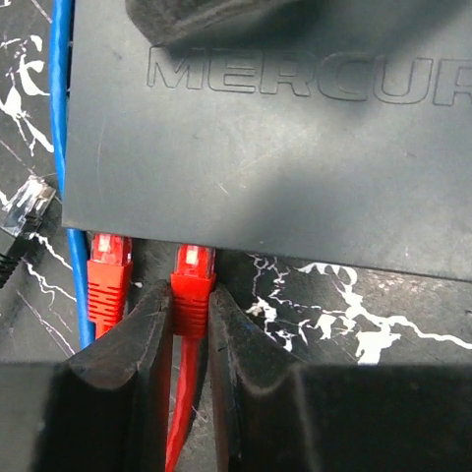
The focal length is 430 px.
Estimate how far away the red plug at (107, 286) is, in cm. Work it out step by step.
Real span ≈ 1.3 cm
Endpoints: (87, 283), (127, 290)
Span in the image = sqrt((127 - 87)^2 + (290 - 283)^2) = 41 px
Depth = focal length * real span / span in the image = 430 * 1.3 / 41 = 13.6 cm
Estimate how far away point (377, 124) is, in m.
0.110
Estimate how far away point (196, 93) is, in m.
0.118
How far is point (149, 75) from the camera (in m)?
0.120
